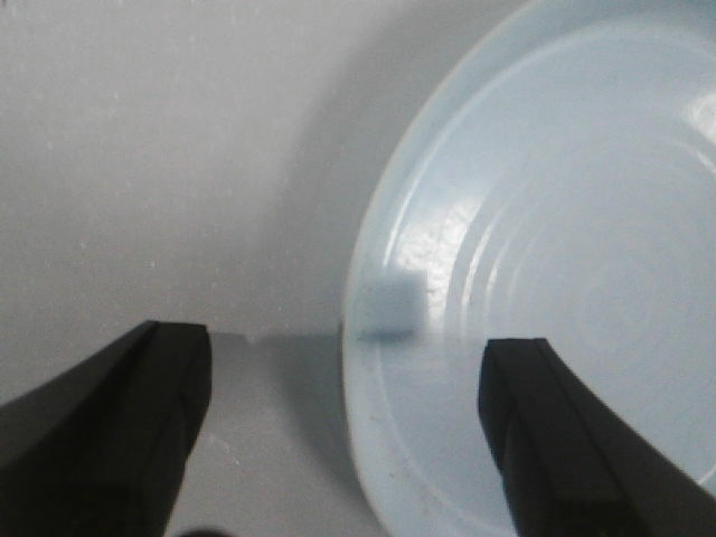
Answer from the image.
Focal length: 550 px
Relative to the camera, the spot at pixel x=477, y=173 sits at a depth of 15.0cm.
Measured from the camera, the spot at pixel x=427, y=65 is 14.1cm away.
The spot at pixel x=140, y=218 is at a depth of 13.0cm.
The camera sees the spot at pixel x=538, y=177 at a depth of 15.6cm.
The camera is separated from the spot at pixel x=138, y=58 by 12.3cm.
From the viewpoint of this photo, the spot at pixel x=389, y=96 is 14.0cm away.
The camera is separated from the spot at pixel x=227, y=154 by 13.2cm.
The distance separating the spot at pixel x=538, y=177 and the spot at pixel x=389, y=96 is roughly 5.0cm.
